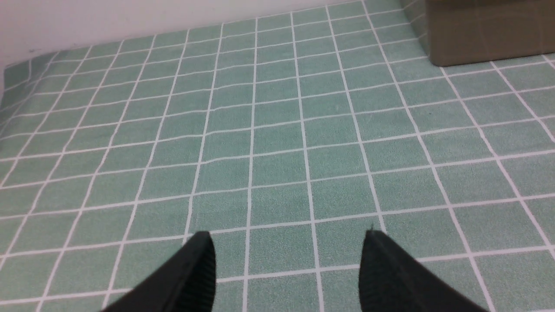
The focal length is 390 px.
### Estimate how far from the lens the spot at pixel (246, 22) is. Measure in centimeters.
54.7 cm

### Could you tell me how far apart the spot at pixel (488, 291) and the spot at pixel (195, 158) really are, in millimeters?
249 mm

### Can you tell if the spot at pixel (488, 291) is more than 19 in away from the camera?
no

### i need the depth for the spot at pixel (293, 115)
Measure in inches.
15.0 in

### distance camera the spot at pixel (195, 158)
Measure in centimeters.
35.8 cm

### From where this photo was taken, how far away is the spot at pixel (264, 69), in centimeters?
45.2 cm

